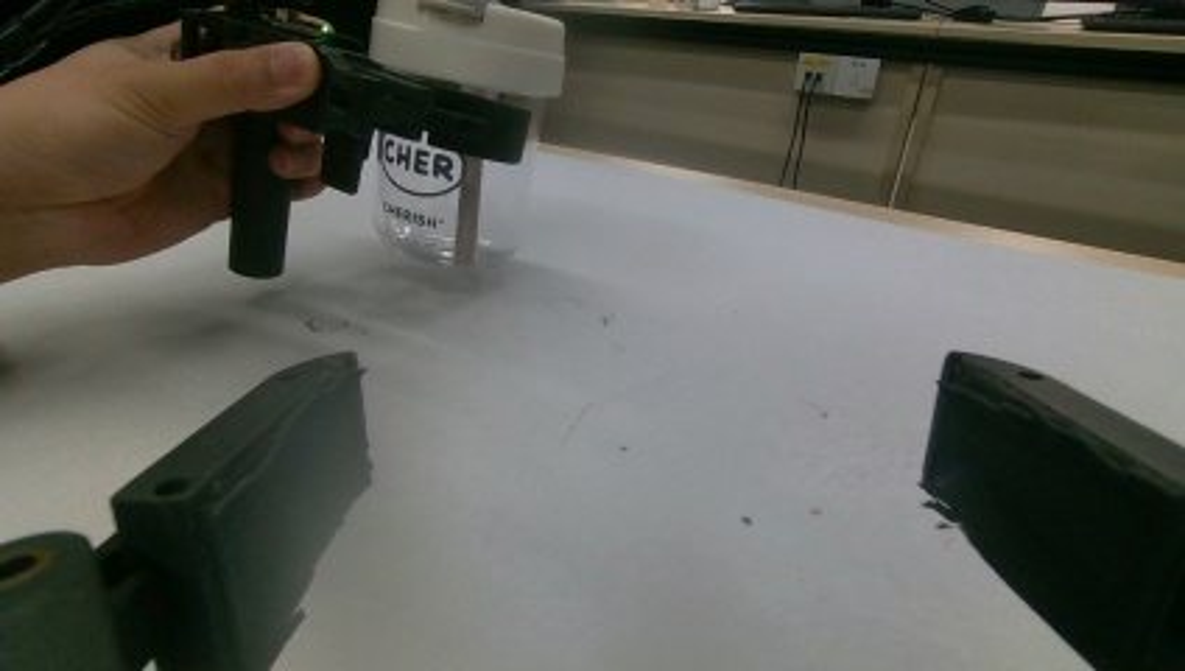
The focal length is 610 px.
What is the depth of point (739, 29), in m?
1.40
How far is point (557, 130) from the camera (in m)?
1.71
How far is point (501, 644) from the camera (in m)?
0.14
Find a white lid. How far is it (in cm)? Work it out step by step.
Location: (496, 51)
Endpoints: (371, 28), (562, 57)
Size in the image = √((562 - 371)² + (57 - 28)²) = 193 px
True size ≈ 7.9 cm
Depth = focal length · true size / size in the image = 610 · 7.9 / 193 = 25.0 cm
